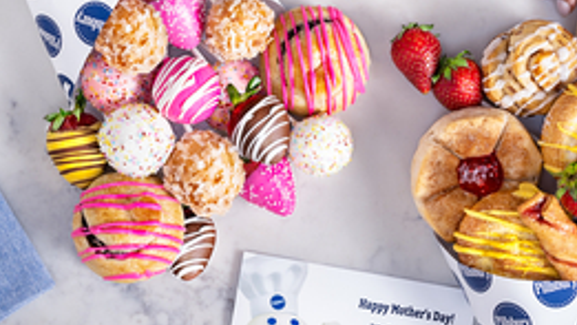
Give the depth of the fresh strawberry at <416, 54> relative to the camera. 48.3 cm
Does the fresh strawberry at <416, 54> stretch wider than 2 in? no
